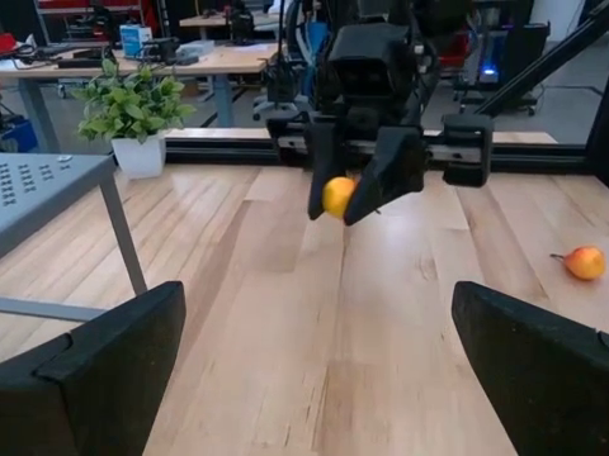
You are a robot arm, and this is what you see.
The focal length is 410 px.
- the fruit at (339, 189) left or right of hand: right
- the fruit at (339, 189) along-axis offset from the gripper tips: 19.2 centimeters
